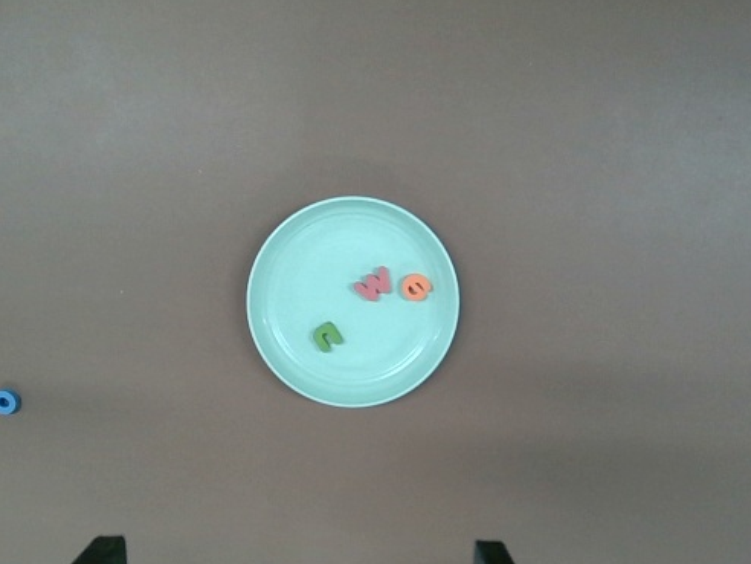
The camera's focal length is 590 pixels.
> i wonder if the plate near (x=390, y=340) is wider than 9.1 centimetres
Answer yes or no.
yes
> Tell me the distance from the camera to the plate near (x=390, y=340). (Unit: centimeters) Round it. Say it as you would aloud.
fifty-eight centimetres
